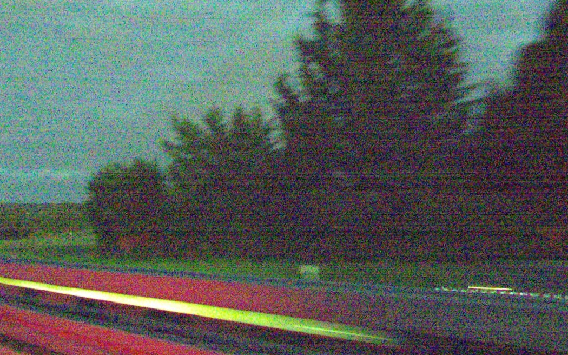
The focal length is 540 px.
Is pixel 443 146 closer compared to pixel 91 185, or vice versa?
pixel 443 146

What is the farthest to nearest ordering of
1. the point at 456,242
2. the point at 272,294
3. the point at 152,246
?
the point at 152,246 > the point at 456,242 > the point at 272,294

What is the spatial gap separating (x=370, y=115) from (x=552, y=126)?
7995 mm

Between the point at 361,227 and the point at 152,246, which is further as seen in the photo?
the point at 152,246

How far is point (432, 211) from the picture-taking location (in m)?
22.0

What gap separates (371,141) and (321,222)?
4874 mm

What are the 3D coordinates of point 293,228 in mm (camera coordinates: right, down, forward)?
(481, 2503, 27245)

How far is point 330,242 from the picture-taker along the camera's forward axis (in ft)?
83.6

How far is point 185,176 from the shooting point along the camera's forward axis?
104ft

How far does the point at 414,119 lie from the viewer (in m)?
22.7

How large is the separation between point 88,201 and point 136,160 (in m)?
5.25

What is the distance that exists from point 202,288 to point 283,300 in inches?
170

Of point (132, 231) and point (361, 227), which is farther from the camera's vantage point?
point (132, 231)

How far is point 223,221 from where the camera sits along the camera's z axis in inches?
1297

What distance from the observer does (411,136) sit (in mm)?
24673

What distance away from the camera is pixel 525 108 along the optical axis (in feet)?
62.6

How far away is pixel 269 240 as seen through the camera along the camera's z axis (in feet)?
92.4

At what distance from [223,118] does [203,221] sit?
673 centimetres

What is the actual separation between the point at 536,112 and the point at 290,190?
1237cm

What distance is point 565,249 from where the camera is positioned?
62.6 feet

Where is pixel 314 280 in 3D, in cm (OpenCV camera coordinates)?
(109, 355, 1894)

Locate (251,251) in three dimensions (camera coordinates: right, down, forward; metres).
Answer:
(-1.76, 3.93, 29.35)

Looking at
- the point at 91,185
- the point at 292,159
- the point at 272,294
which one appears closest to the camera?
the point at 272,294
